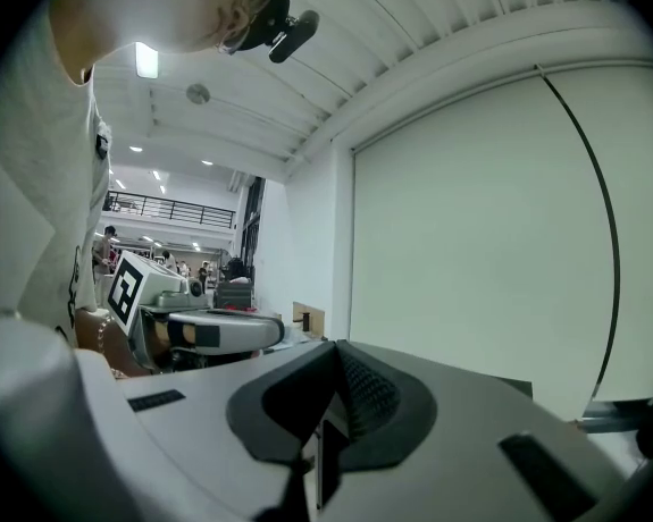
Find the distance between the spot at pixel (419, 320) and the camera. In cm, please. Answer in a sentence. In this image, the depth of the spot at pixel (419, 320) is roughly 99.5 cm.
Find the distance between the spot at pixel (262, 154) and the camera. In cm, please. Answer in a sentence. In this image, the depth of the spot at pixel (262, 154) is roughly 204.1 cm.
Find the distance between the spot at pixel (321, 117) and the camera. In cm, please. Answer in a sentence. In this image, the depth of the spot at pixel (321, 117) is roughly 147.8 cm.
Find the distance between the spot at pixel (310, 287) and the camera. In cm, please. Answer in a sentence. In this image, the depth of the spot at pixel (310, 287) is roughly 163.3 cm.
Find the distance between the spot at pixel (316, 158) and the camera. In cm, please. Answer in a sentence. In this image, the depth of the spot at pixel (316, 158) is roughly 176.1 cm.
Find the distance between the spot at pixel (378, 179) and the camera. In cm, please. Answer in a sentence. In this image, the depth of the spot at pixel (378, 179) is roughly 131.7 cm.
